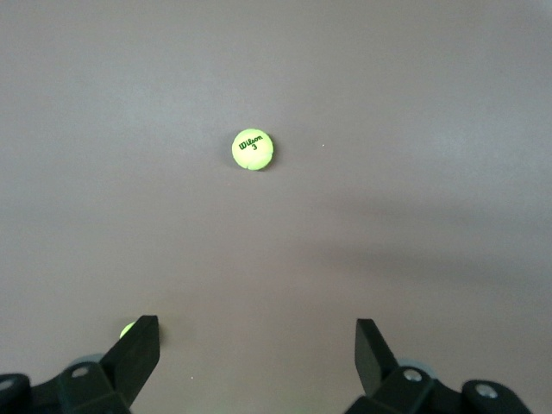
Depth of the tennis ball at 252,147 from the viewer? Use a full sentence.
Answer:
Measured from the camera, the tennis ball at 252,147 is 539 mm away.
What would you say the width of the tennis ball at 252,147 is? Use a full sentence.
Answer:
The tennis ball at 252,147 measures 66 mm across.
